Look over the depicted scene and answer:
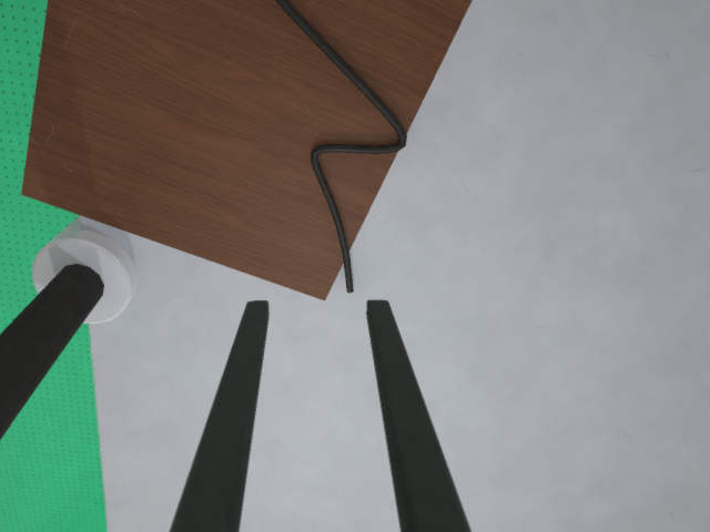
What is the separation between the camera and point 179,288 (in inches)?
18.29

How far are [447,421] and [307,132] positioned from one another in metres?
0.357

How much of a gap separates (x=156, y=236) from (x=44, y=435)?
1.272 meters

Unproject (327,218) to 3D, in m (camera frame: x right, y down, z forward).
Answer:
(-0.025, -0.042, 0.442)

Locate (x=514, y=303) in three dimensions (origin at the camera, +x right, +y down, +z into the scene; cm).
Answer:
(15.3, 3.6, 49.9)

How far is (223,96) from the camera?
387 mm

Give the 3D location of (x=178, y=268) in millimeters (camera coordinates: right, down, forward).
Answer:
(-168, 2, 455)

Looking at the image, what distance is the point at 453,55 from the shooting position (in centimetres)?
38.9

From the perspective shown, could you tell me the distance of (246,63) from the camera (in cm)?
37.7

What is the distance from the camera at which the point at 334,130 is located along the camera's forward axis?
0.406 metres

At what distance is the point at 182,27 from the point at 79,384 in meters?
1.213

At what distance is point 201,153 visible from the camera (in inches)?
15.98

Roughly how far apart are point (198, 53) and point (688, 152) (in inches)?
16.10

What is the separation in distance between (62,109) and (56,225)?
32.25 inches

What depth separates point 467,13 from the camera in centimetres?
37.6

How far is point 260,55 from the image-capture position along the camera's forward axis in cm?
37.5

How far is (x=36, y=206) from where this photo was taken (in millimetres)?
1044
